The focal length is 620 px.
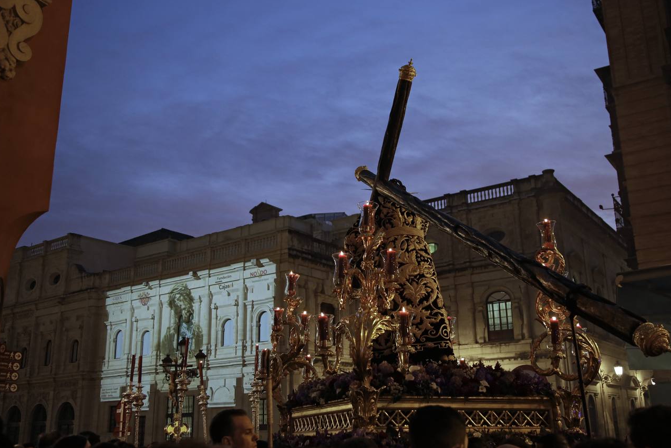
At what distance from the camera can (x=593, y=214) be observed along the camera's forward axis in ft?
104

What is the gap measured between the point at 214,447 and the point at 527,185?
2829cm

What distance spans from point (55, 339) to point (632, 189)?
1345 inches

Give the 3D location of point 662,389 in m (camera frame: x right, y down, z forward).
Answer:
(12.96, 6.54, 24.33)

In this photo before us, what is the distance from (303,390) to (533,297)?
21871mm

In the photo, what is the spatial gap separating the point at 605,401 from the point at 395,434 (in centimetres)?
2578

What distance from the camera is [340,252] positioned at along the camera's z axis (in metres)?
7.14

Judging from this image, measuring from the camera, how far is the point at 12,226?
534 cm

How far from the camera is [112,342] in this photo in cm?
3539

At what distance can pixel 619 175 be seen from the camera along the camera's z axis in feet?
66.9

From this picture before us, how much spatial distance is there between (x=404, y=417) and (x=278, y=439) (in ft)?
5.70

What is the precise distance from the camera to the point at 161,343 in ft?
106

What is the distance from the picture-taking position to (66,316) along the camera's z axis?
37.7 meters

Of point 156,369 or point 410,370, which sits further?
point 156,369

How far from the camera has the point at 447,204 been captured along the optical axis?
30597 mm

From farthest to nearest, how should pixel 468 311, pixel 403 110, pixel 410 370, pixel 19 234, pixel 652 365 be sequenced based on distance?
pixel 468 311
pixel 652 365
pixel 403 110
pixel 410 370
pixel 19 234

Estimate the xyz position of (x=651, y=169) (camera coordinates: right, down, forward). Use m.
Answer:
(7.51, -1.29, 14.64)

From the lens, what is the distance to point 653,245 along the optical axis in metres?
14.2

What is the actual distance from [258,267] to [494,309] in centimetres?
1124

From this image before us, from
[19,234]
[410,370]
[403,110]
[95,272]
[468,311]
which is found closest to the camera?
[19,234]

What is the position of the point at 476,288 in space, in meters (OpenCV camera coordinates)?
(6.64, 3.06, 29.03)

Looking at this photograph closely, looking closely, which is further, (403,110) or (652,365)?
(652,365)

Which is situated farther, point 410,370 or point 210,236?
point 210,236
